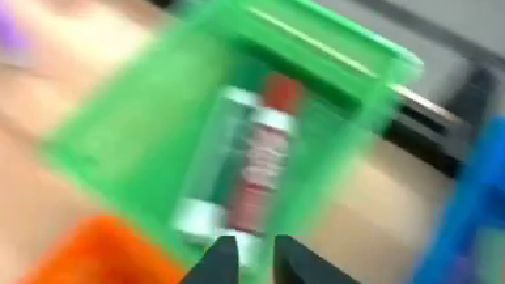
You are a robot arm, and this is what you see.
Along the gripper's pointing direction, the green marker near column 220, row 155 lies ahead of the fingertips by 0.130 m.
In its own frame, the gripper should go toward the orange bin near column 104, row 268 by 0.063 m to the left and 0.045 m down.
The camera sees the green bin near column 124, row 144 at a depth of 0.222 m.
